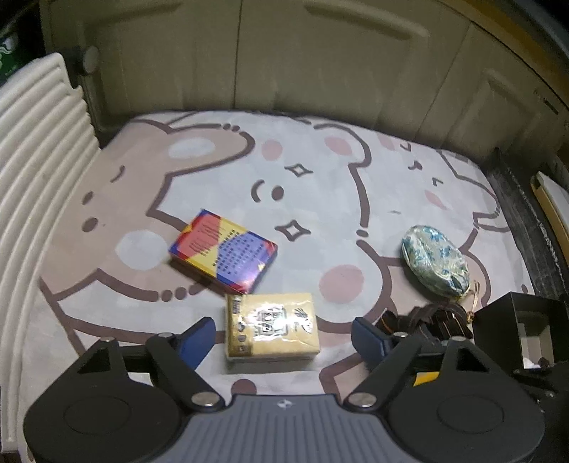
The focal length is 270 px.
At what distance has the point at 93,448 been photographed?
3.6 cm

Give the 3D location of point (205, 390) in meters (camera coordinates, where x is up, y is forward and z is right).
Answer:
(-0.034, 0.067, -0.024)

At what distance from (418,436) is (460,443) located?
0.010 m

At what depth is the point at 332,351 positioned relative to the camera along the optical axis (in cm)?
24.9

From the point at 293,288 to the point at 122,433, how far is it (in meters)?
0.232

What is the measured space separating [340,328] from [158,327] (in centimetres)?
17.5

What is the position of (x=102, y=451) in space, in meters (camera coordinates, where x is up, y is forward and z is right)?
(-0.039, 0.036, -0.040)

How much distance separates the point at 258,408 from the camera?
0.199ft

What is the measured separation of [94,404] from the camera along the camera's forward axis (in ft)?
0.163

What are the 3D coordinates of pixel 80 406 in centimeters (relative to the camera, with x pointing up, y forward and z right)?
(-3.7, 4.7, -5.5)

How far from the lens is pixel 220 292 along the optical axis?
25.7 cm

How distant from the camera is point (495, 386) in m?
0.056

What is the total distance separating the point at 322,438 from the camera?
50mm

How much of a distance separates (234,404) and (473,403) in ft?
0.208

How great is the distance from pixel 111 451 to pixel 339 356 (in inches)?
9.13

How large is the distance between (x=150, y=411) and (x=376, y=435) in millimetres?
54

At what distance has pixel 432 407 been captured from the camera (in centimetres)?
5.4

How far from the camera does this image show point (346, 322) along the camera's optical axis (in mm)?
264
